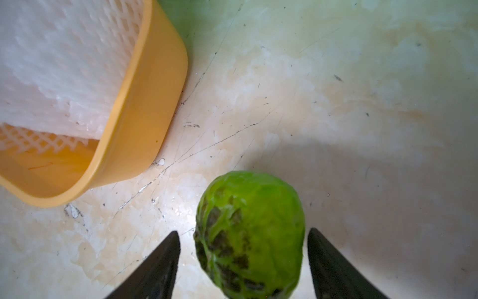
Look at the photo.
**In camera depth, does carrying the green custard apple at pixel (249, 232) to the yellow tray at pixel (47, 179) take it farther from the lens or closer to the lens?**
Farther

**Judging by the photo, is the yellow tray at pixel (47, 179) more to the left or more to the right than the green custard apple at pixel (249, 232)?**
Left

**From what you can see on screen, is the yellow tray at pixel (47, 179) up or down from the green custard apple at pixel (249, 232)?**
Up

